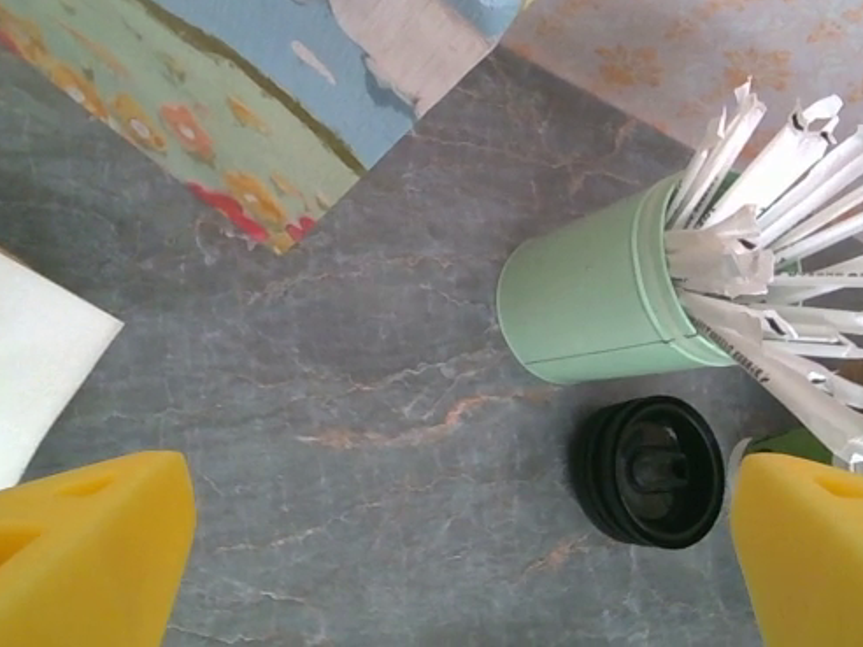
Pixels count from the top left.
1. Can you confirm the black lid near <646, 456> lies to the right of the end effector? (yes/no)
Yes
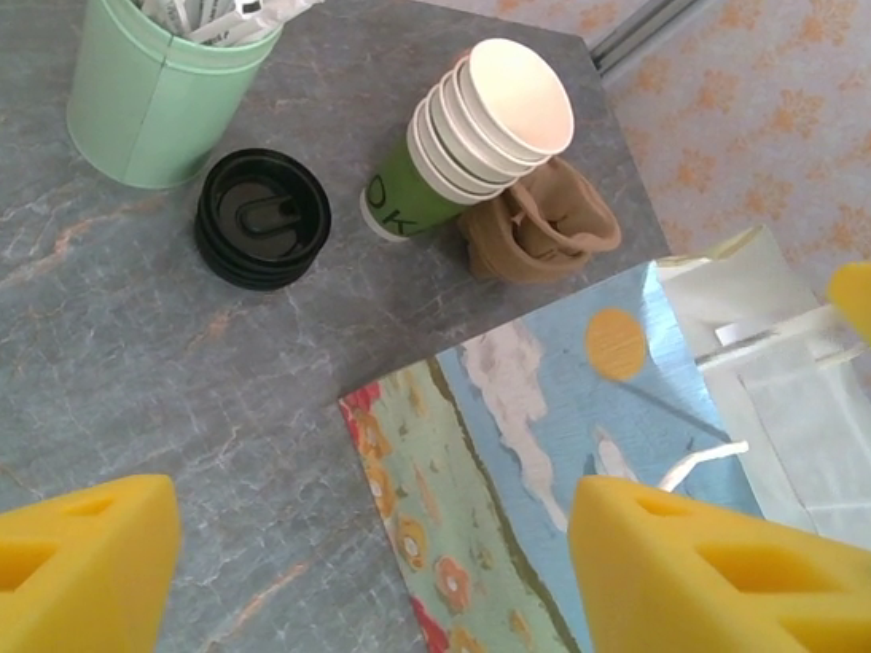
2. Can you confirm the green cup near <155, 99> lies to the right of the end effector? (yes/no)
No
